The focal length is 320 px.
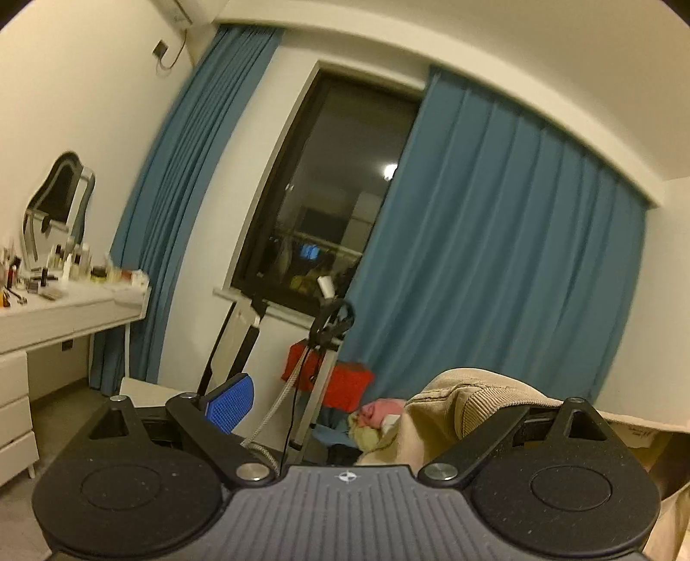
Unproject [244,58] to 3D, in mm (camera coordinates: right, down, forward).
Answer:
(-589, -1384, 1377)

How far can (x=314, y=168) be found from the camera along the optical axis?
168.8 cm

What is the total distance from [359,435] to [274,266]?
3.287 feet

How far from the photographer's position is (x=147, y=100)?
1199mm

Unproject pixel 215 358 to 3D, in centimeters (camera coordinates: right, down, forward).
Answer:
(-55.6, 24.7, 125.9)

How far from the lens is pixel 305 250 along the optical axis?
173.4cm

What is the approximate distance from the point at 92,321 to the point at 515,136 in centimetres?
225.4

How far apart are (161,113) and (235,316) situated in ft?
4.209

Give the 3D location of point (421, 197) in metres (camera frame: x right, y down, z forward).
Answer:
(0.353, -0.486, 1.445)

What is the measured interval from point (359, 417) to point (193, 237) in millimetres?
1271

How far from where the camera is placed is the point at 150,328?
154.4cm

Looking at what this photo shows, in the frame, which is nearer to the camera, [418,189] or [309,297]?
[418,189]

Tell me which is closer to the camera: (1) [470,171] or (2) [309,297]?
(1) [470,171]

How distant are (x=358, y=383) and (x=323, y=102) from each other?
1554 mm

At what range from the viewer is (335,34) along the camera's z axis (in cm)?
132.0

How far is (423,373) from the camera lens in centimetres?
154.4

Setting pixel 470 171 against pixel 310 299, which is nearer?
pixel 470 171

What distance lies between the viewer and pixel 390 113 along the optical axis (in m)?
1.610

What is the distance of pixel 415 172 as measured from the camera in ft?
4.684

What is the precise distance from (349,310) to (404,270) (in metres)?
0.376

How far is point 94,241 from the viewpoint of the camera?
51.23 inches
